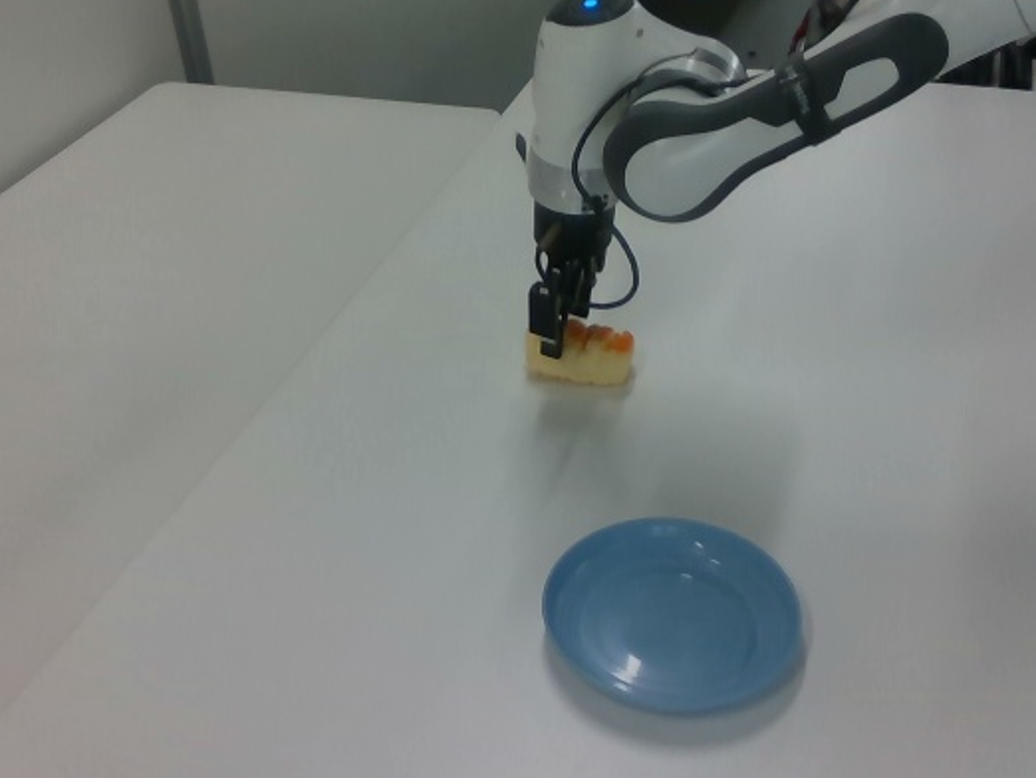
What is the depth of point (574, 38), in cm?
95.9
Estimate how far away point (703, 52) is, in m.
0.98
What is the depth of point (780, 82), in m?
0.87
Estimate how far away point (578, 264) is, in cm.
113.9
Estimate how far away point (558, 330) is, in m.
1.16
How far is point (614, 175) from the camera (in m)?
0.95
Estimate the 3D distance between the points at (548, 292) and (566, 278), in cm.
3.0
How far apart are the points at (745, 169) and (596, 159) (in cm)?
15.7
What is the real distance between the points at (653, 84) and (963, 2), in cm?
23.0
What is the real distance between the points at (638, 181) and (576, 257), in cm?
18.7
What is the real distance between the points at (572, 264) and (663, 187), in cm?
21.7
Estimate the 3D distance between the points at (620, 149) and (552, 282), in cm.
20.8
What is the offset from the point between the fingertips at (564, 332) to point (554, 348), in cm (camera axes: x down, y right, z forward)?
1.7, -1.3, -4.0
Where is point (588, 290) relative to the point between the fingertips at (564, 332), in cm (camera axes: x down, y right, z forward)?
-4.2, 2.3, -0.6
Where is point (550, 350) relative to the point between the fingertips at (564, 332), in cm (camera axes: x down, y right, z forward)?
1.9, -1.7, -4.1
